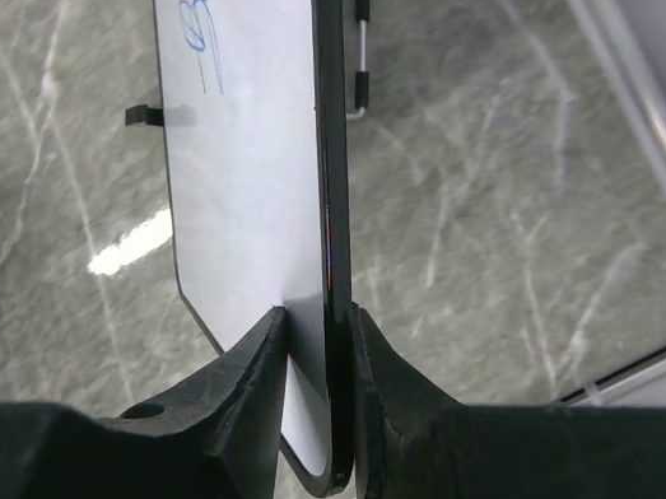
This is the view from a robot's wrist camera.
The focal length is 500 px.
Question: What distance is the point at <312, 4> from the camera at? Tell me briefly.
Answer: 0.114 m from the camera.

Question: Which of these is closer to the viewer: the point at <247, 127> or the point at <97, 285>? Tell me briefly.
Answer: Going with the point at <247, 127>.

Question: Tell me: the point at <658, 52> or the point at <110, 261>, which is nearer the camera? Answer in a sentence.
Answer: The point at <658, 52> is closest.

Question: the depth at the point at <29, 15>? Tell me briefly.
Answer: About 0.389 m from the camera.

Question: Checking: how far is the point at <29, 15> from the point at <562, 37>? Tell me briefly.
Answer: Looks like 0.406 m.

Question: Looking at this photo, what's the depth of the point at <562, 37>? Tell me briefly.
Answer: Estimated at 0.366 m.

